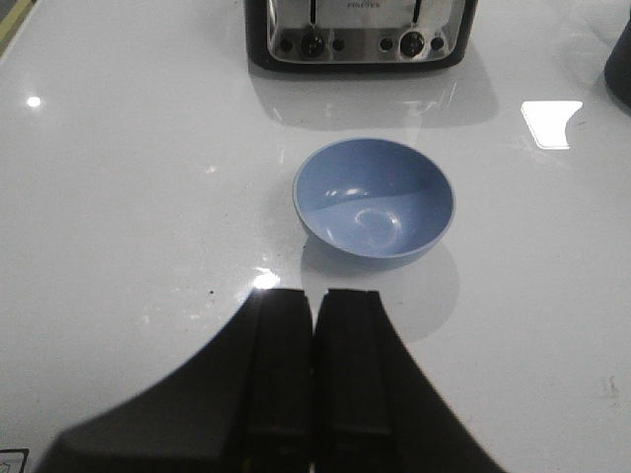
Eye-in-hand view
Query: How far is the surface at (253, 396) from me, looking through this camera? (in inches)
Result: around 3.1 in
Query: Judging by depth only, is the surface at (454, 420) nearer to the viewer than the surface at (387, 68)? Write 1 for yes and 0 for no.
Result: 1
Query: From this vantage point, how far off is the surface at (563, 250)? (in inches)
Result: around 17.3 in
